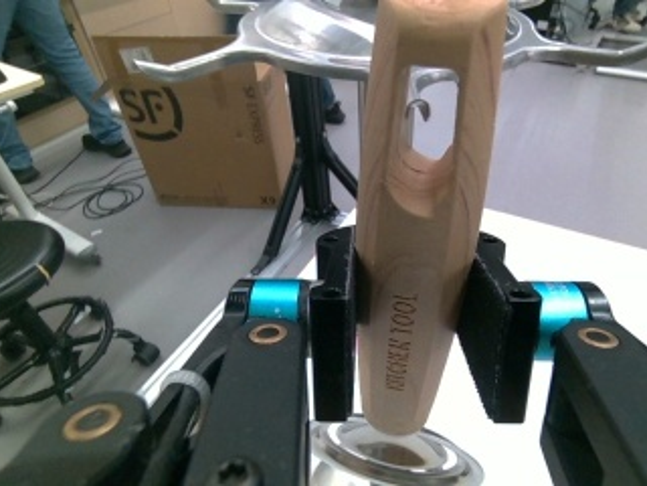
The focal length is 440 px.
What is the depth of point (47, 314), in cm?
130.2
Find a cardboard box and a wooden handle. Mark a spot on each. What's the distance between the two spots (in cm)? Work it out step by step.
Cardboard box: pixel (211, 122), depth ≈ 152.3 cm
Wooden handle: pixel (421, 193), depth ≈ 8.4 cm
Offset across the image ≈ 68.0 cm
Depth offset = 152.3 - 8.4 = 143.9 cm
Total distance = sqrt(offset across the image^2 + depth offset^2) = sqrt(68.0^2 + 143.9^2) = 159.2 cm
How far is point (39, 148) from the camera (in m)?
2.154
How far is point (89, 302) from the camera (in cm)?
124.1
